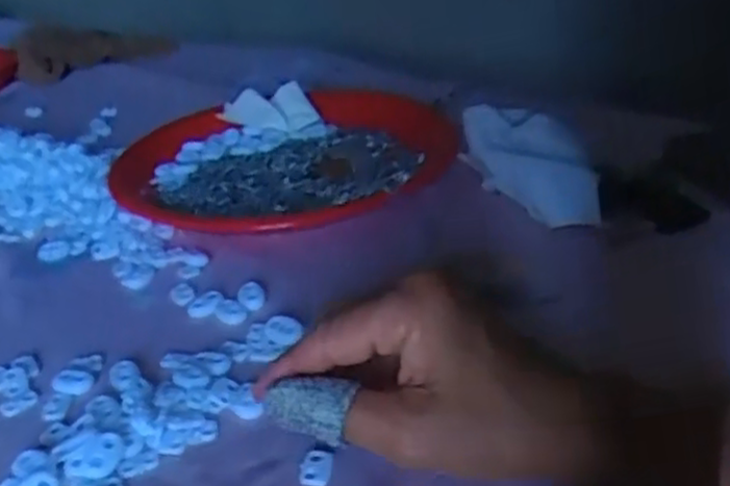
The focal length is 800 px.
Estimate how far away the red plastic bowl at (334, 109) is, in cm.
62.7
